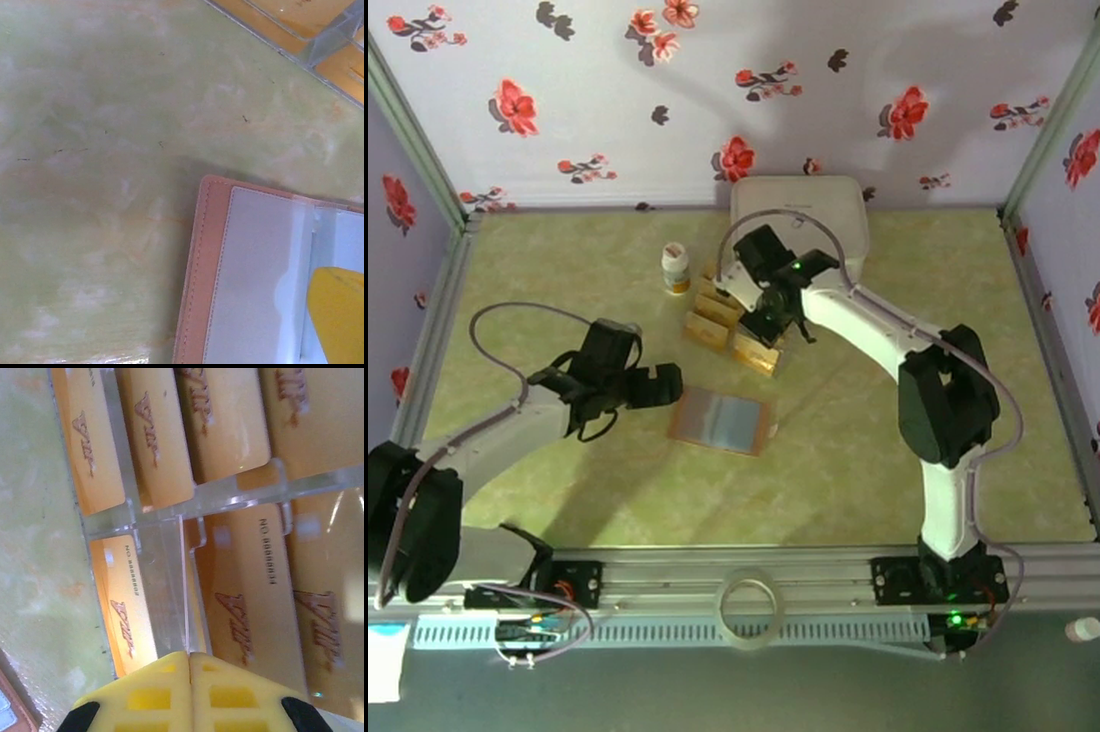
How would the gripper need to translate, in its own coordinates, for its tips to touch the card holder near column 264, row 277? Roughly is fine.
Right 3 inches; down 3 inches; forward 2 inches
